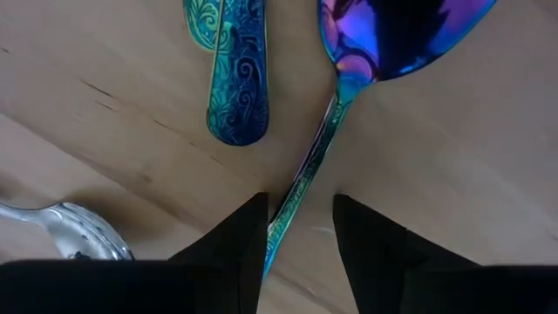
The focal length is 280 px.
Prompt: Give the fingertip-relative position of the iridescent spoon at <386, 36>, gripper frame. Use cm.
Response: right by 2.0, then up by 6.1, then back by 1.0

